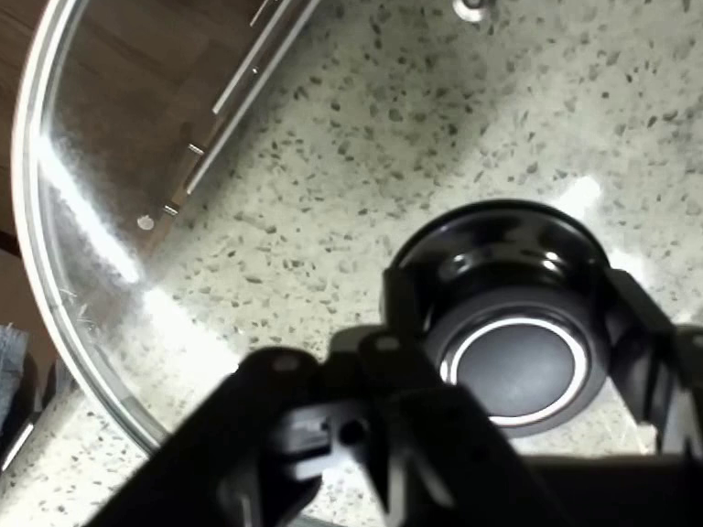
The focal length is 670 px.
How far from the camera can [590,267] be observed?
0.159m

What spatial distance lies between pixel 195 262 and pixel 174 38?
0.073 meters

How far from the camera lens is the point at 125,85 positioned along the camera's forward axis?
20.1 centimetres

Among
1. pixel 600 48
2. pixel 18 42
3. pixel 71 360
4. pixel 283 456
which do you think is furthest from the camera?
pixel 18 42

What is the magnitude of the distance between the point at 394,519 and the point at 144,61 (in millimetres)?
151

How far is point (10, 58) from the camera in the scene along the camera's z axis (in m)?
1.026

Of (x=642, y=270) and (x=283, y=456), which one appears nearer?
(x=283, y=456)

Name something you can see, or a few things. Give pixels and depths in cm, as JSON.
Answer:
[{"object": "round black knob", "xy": [517, 367], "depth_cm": 15.3}]

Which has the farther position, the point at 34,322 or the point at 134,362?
the point at 34,322

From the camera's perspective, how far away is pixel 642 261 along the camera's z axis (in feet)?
0.785

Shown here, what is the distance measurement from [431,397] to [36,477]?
0.750 feet

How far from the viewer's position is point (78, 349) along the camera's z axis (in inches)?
8.74

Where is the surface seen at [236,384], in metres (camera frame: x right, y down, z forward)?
(-0.019, 0.020, 0.114)

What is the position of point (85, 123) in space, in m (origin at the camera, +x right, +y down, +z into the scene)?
(-0.078, -0.041, 0.201)

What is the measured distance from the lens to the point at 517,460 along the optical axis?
0.290 ft

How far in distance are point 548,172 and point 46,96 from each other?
153 millimetres

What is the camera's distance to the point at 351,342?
134 mm

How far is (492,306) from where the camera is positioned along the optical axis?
0.486 feet
